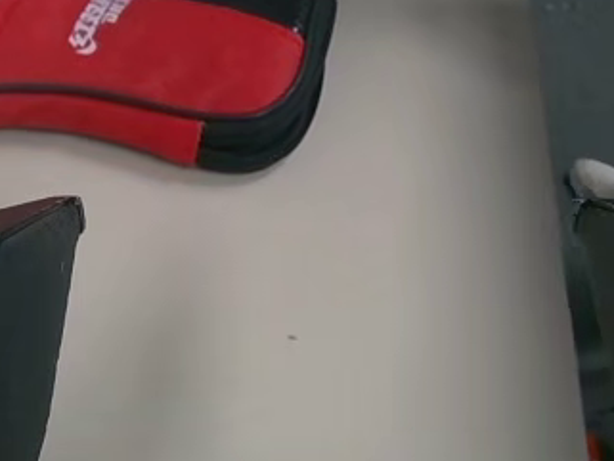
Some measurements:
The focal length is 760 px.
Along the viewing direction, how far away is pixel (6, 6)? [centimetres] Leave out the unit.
26.1

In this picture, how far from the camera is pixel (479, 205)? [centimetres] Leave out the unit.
26.5

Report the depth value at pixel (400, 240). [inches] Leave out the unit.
9.8

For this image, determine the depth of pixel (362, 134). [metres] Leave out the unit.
0.273

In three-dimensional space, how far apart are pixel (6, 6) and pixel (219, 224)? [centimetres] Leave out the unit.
11.5

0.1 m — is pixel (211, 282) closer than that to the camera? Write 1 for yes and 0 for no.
0

